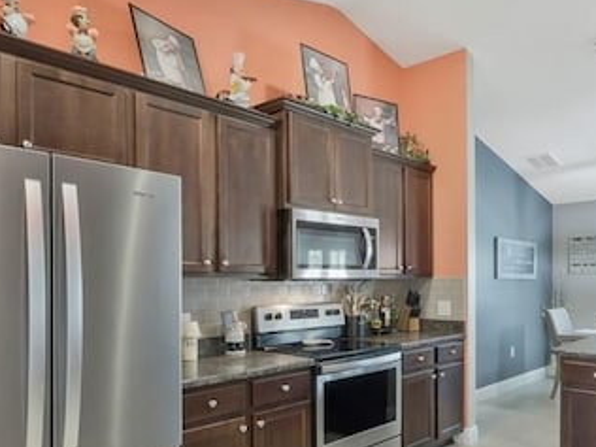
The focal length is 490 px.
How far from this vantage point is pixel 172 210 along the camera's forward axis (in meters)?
2.10

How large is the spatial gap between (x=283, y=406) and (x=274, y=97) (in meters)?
2.17

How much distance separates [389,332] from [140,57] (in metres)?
2.48

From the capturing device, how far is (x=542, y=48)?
3622 mm

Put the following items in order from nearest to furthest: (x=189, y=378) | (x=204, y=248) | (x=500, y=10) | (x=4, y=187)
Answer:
(x=4, y=187) < (x=189, y=378) < (x=204, y=248) < (x=500, y=10)

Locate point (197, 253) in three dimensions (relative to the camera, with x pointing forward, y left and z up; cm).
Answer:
(281, 49, -18)

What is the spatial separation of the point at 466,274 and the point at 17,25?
303cm

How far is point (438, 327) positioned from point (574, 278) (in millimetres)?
3813

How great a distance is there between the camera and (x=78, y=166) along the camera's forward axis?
189cm

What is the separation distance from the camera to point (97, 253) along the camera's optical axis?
188cm

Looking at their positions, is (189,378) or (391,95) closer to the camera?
(189,378)

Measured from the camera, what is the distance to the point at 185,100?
114 inches

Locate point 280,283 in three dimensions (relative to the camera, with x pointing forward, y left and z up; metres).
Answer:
(3.48, 0.08, -0.43)

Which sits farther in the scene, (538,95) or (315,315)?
(538,95)

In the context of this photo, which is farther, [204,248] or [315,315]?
[315,315]

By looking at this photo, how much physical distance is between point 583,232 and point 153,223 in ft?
20.8

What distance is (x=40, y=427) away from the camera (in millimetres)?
1697

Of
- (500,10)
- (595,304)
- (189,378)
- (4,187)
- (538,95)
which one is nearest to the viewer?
(4,187)

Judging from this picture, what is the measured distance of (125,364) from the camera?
1.89m

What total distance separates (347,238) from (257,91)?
1.17 m

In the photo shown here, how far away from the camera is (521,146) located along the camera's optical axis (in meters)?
5.15

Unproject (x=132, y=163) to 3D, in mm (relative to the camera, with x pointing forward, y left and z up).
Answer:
(2661, 736, 263)

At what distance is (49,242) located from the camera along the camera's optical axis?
179 cm
